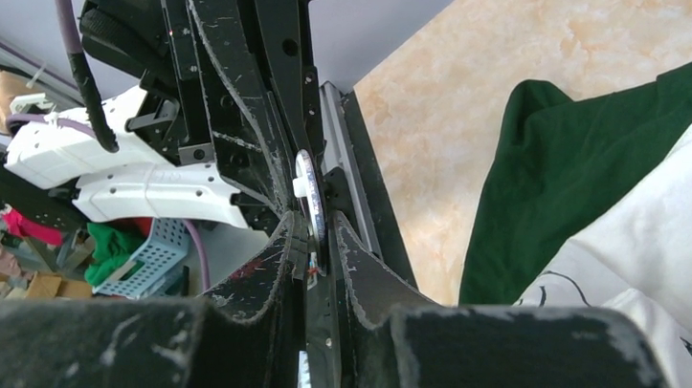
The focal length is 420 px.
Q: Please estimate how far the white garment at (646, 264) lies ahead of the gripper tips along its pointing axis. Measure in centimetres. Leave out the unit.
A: 4.6
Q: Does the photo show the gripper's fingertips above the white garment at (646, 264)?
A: yes
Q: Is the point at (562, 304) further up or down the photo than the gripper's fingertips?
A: down
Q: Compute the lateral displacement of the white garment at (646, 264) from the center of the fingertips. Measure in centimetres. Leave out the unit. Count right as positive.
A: 22.2
